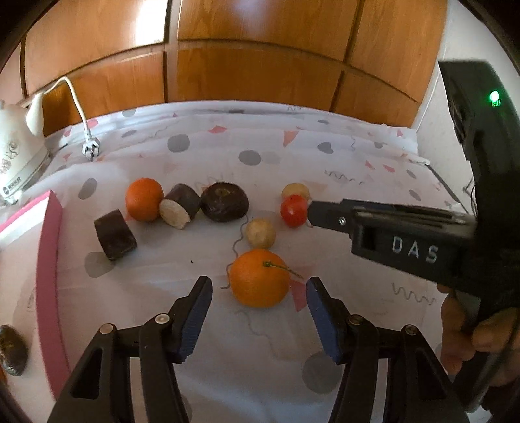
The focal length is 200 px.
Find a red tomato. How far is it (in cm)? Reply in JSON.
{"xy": [293, 210], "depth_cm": 17.6}
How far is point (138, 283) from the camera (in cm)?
12.4
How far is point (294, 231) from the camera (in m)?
0.186
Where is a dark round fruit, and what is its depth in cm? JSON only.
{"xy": [224, 201], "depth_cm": 16.8}
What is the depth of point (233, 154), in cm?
25.4
